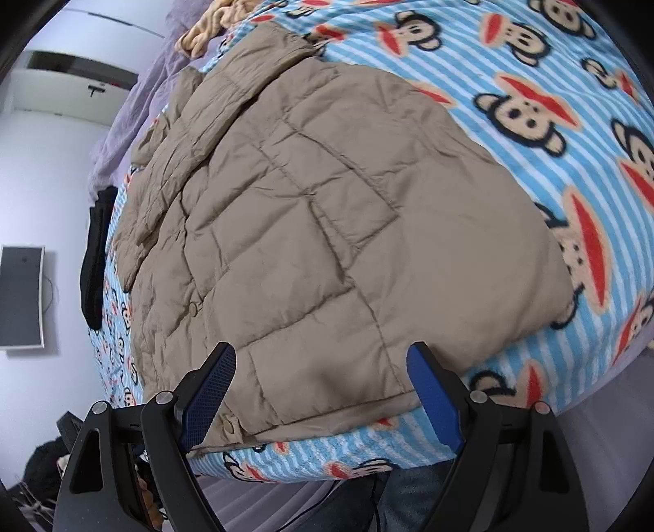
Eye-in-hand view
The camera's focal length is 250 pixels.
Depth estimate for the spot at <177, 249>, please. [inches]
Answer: 10.2 in
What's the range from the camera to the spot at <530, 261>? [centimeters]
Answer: 9.1 cm
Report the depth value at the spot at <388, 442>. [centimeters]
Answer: 15.6 cm
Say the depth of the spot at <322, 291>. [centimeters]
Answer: 16.6 cm
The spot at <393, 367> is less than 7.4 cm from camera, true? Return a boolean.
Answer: False
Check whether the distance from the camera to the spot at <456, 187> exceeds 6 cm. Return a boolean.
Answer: True
